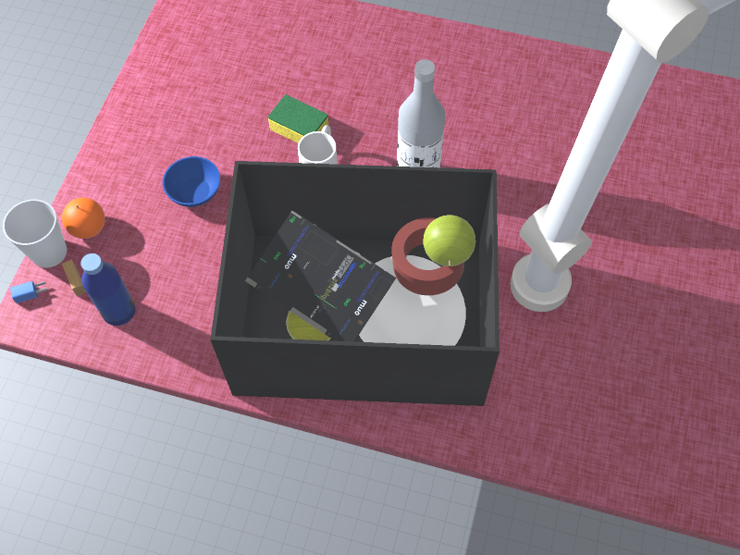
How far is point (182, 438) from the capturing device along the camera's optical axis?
2224 millimetres

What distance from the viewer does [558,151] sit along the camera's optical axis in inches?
66.99

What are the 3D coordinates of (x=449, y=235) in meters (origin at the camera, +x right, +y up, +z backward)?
(0.115, 0.061, -1.361)

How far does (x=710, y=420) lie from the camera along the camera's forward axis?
1462 mm

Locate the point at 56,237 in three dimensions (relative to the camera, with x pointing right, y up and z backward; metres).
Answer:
(-0.518, 0.067, -1.544)

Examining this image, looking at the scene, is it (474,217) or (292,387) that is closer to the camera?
(292,387)

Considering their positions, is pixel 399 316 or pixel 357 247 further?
pixel 357 247

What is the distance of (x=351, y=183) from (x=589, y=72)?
60.4cm

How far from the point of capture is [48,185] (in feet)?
8.404

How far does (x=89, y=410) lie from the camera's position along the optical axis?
226.0 centimetres

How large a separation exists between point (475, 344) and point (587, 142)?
1.437 ft

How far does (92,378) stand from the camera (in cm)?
229.7

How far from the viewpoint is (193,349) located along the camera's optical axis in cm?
152.7

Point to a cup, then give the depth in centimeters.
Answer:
(33, 228), 159.2 centimeters

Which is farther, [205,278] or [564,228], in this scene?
[205,278]

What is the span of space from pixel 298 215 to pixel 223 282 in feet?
0.523

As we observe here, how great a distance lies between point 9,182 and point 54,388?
641 mm

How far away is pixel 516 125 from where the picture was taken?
1729mm

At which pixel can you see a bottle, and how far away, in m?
(421, 122), 1.483 m
